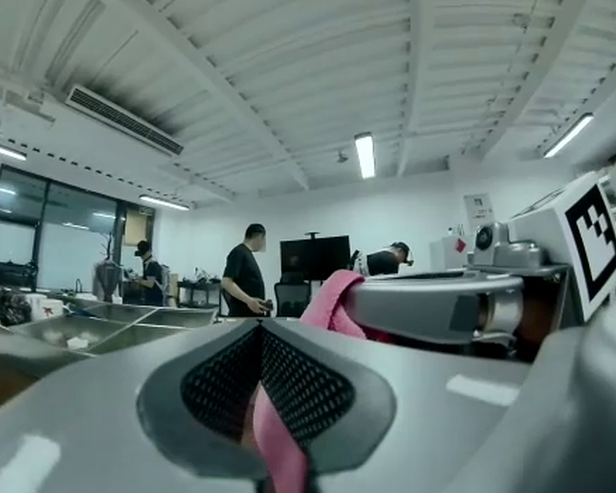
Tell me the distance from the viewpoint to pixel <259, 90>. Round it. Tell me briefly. Looking through the camera, pixel <259, 90> is about 182cm away.
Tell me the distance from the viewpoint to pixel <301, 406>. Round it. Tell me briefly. Looking through the camera, pixel <301, 406> is about 8cm away.
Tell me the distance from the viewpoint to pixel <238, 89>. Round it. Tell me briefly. Looking through the camera, pixel <238, 89> is about 173cm away.
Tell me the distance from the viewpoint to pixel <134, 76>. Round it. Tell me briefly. Looking through the camera, pixel <134, 76> is about 115cm away.
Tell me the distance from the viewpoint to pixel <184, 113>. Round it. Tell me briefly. Looking through the camera, pixel <184, 113> is about 181cm away.
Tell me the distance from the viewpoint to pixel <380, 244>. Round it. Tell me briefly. Looking through the camera, pixel <380, 244> is about 351cm away.
